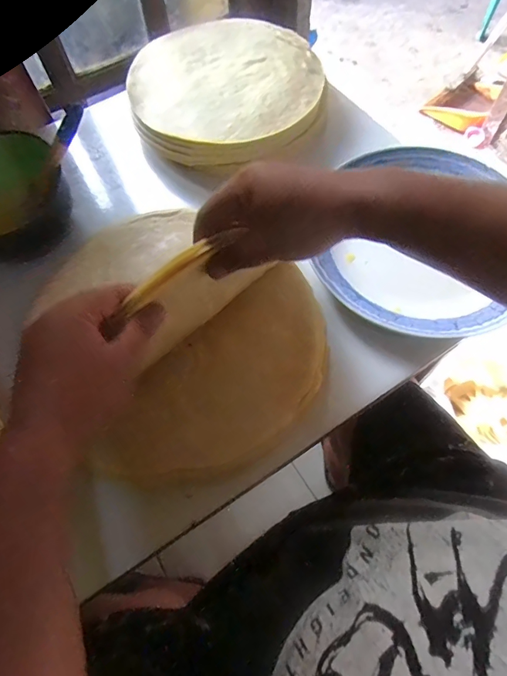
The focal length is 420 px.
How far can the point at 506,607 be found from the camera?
9.01 inches

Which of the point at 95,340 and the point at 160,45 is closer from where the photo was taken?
the point at 95,340

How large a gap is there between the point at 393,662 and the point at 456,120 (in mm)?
1879

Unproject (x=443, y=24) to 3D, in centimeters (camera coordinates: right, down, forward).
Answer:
(96.5, -158.6, 213.9)

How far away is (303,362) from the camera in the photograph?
0.427 m

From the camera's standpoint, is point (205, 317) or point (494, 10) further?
point (494, 10)

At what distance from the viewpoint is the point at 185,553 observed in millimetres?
1004

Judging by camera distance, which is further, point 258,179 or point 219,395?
point 219,395

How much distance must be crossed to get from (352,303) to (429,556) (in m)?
0.247

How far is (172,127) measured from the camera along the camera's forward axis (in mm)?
536

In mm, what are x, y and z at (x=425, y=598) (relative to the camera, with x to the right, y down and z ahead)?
(105, 159, 257)

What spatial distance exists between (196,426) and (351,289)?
220 mm

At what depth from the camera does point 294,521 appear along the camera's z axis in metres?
0.533

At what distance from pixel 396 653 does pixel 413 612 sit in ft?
0.083

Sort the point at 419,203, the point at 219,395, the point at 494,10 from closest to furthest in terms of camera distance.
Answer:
the point at 419,203 → the point at 219,395 → the point at 494,10

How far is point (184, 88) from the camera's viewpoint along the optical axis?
564 millimetres

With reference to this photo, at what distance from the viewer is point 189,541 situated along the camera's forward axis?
1.001 m

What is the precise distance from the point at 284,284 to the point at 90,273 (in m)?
0.220

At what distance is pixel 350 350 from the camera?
0.452 meters

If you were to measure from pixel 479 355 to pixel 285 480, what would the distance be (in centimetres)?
56.3

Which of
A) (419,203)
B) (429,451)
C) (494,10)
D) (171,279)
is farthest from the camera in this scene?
(494,10)

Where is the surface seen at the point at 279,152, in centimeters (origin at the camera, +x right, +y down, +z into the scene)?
(3.1, -22.8, 52.0)

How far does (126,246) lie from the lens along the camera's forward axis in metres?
0.488
